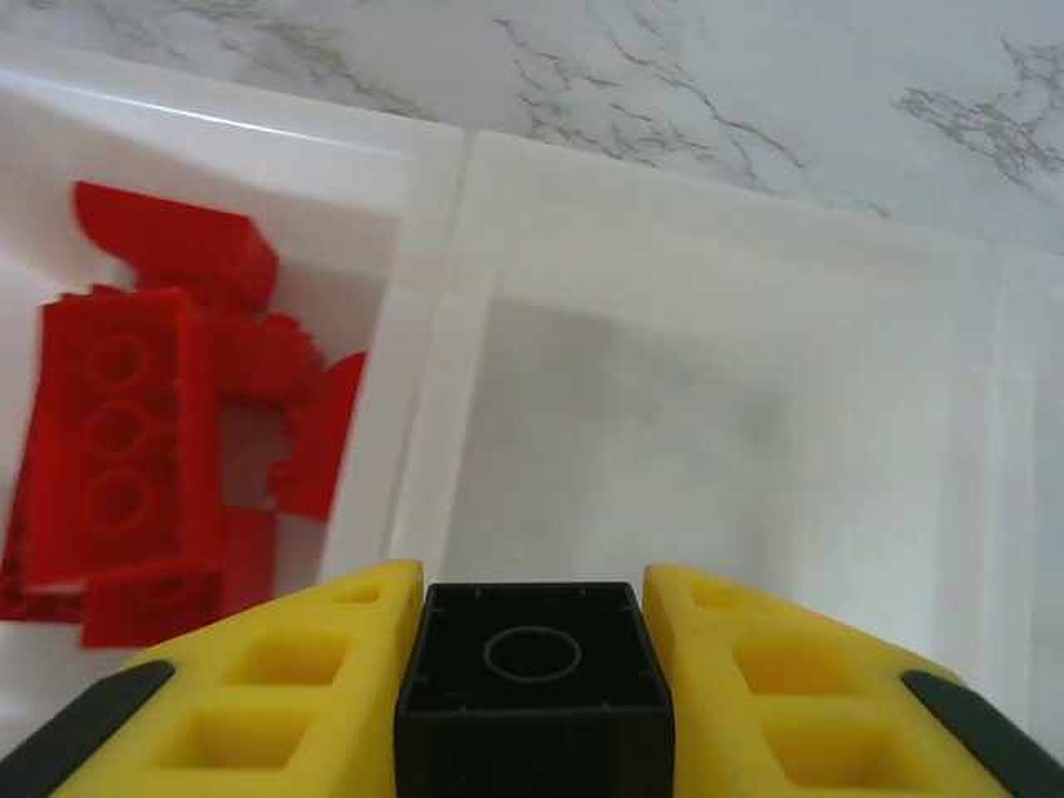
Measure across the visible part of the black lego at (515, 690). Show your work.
Real span ≈ 3.0 cm
Edges: (401, 690), (667, 690)
Apparent span = 667 - 401 = 266 px
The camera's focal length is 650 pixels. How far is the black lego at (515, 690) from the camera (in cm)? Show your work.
Depth = focal length × real span / apparent span = 650 × 3.0 / 266 = 7.3 cm
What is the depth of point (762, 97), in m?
0.240
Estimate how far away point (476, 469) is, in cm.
20.3
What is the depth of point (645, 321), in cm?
20.9
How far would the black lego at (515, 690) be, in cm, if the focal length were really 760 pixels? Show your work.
Depth = focal length × real span / apparent span = 760 × 3.0 / 266 = 8.6 cm
